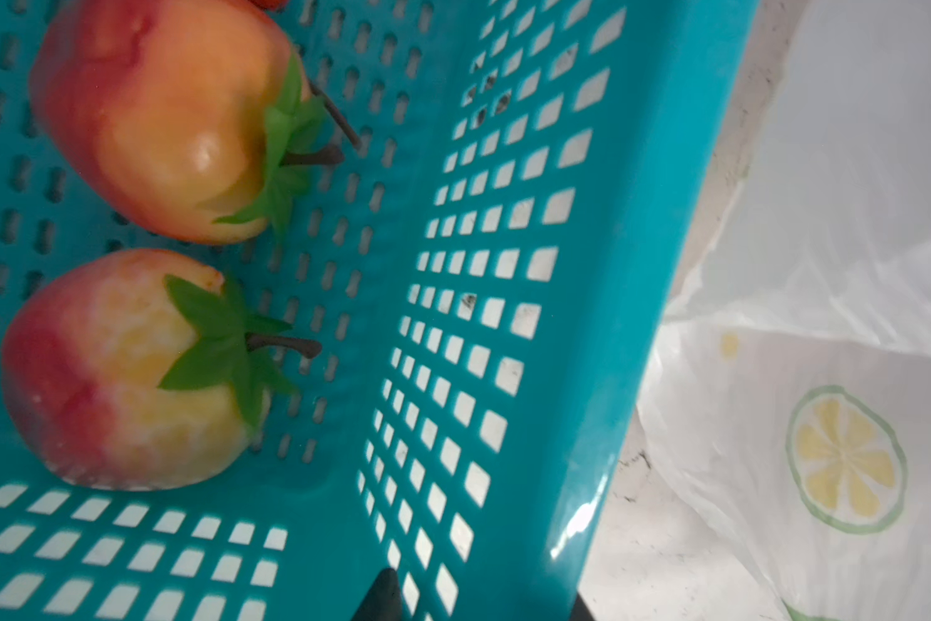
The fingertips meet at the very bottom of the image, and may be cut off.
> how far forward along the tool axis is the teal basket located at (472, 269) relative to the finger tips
The fingertips would draw even with the teal basket after a forward move of 4.6 cm.
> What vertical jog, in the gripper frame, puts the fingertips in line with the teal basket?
In the tool frame, the up-or-down offset from the tool line to the teal basket is 5.7 cm up.
